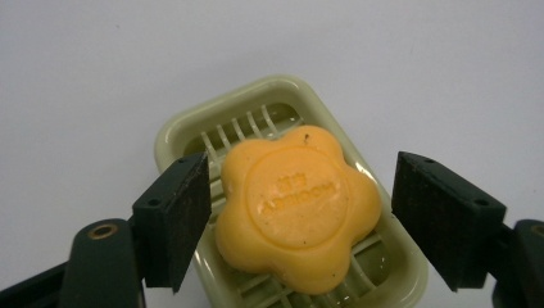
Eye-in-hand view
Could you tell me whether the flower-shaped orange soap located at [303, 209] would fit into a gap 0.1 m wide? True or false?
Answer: true
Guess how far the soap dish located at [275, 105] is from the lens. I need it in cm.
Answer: roughly 15 cm
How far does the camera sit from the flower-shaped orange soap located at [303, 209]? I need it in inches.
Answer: roughly 4 in
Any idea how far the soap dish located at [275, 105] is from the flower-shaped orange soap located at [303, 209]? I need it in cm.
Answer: roughly 7 cm
